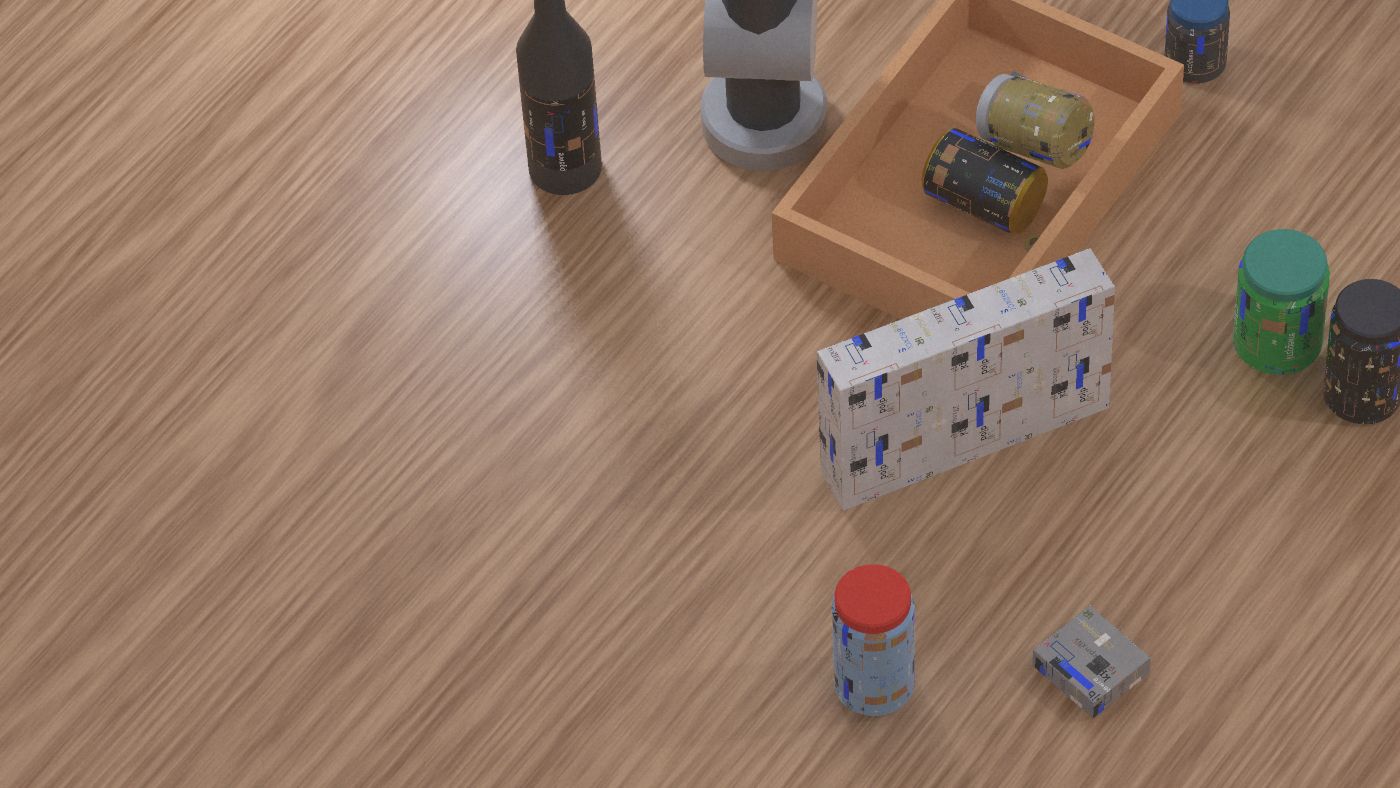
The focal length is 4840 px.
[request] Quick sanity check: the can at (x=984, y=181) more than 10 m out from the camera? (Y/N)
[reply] N
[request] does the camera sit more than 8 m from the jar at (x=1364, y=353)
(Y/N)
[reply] N
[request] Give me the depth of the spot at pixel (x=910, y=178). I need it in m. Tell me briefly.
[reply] About 4.96 m.
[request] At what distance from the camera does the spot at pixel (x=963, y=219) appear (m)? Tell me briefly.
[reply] Depth: 4.93 m.
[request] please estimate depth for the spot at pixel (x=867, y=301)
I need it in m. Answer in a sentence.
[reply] It's roughly 4.87 m from the lens.
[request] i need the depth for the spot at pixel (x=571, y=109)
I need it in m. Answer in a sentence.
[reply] The spot at pixel (x=571, y=109) sits about 4.87 m away.
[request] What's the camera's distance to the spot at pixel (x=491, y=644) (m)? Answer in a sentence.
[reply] The depth is 4.64 m.
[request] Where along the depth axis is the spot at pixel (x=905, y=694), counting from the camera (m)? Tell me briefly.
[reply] Roughly 4.57 m.
